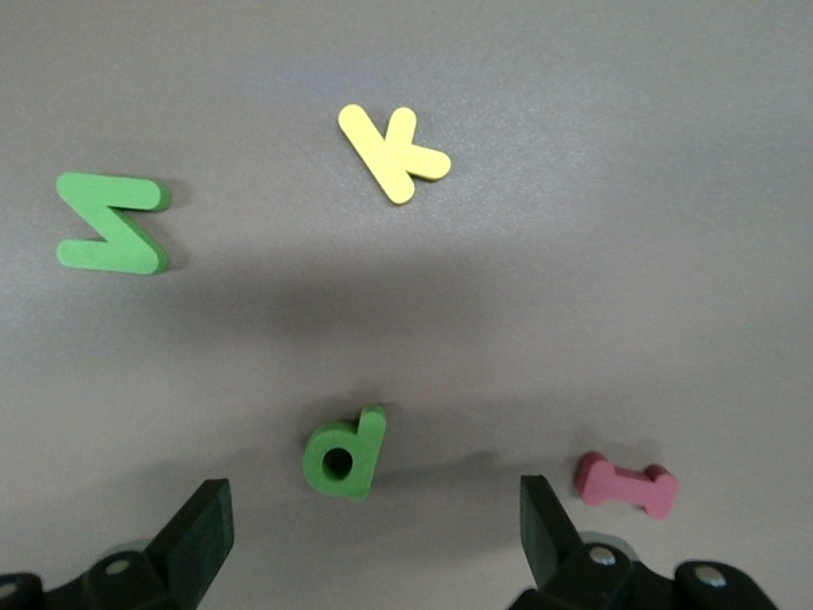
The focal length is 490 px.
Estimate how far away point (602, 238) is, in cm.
16.1
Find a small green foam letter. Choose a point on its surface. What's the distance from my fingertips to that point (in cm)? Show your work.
Where the fingertips would meet: at (376, 486), depth ~ 16.4 cm
Small green foam letter: at (339, 460), depth ~ 17.1 cm
Ahead = object depth - fingertip depth = 17.1 - 16.4 = 0.7 cm
Right of the fingertips ~ -1.3 cm
Down from the fingertips ~ -0.6 cm
Straight-line distance = sqrt(ahead**2 + right**2 + down**2) = sqrt(0.7**2 + (-1.3)**2 + (-0.6)**2) = 1.6 cm
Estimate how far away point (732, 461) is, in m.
0.174
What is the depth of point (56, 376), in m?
0.163
